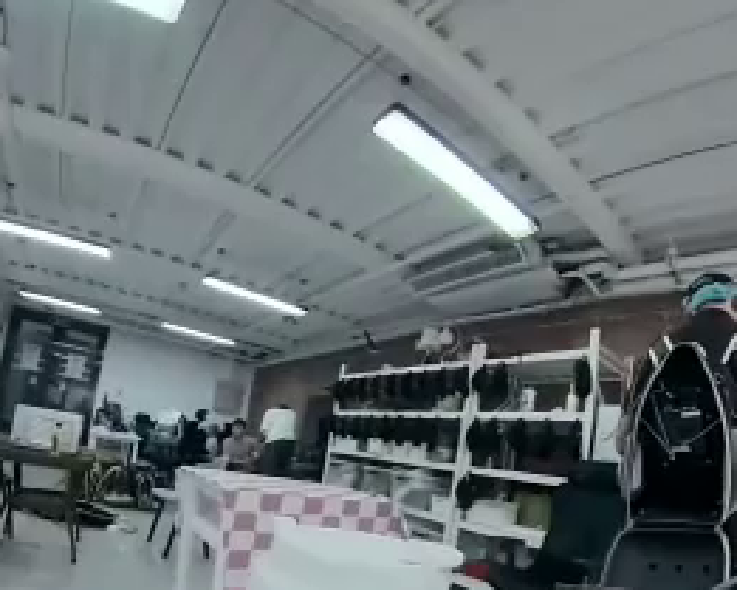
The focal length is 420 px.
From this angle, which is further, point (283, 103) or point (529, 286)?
point (529, 286)

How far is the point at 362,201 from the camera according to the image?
3.546m

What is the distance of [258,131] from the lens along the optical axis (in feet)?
9.532

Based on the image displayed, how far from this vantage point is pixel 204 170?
10.781 ft

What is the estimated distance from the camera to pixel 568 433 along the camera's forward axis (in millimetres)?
2453

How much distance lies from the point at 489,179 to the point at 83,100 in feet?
8.613

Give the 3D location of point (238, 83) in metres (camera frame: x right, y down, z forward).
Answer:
(-0.735, -1.277, 2.520)

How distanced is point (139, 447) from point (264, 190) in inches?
123.02

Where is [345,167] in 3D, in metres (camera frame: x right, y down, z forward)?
(-0.157, -0.913, 3.176)

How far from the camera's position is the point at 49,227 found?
4.246m

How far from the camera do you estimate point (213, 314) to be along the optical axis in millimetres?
5016

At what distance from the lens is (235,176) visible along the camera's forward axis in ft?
11.220

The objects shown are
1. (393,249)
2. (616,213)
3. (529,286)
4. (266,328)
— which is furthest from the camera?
(266,328)

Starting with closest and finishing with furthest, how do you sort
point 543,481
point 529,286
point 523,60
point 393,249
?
1. point 523,60
2. point 543,481
3. point 529,286
4. point 393,249

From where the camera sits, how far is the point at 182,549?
4.929ft

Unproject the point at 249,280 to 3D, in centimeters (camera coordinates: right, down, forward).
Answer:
(-141.9, -20.6, 519.3)

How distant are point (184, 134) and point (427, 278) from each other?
234.8cm

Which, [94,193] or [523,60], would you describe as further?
[94,193]

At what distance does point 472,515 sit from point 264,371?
3226 millimetres

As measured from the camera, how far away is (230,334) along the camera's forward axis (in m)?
5.011

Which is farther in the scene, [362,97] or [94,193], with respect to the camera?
[94,193]

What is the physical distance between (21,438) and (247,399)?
3.074 m

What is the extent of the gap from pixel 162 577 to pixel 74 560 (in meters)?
0.571
